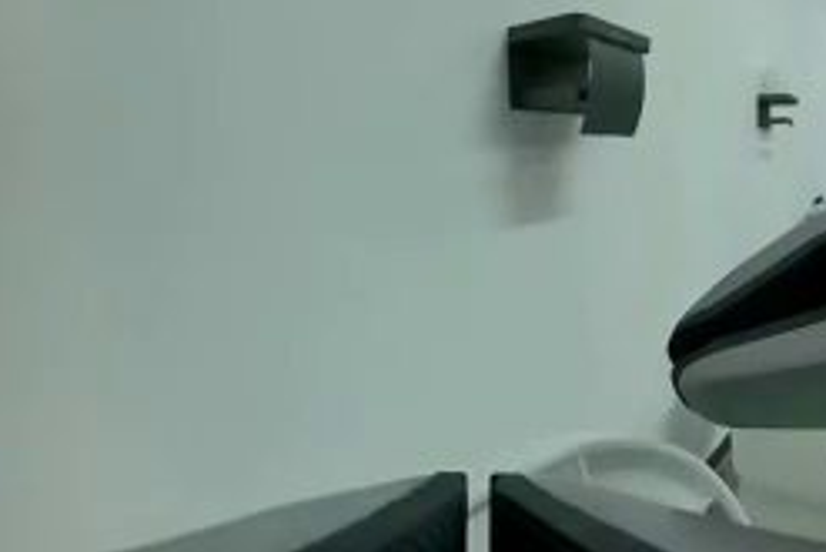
How wide do my fingers need to spread to hold the black box? [m] Digits only.
0.109
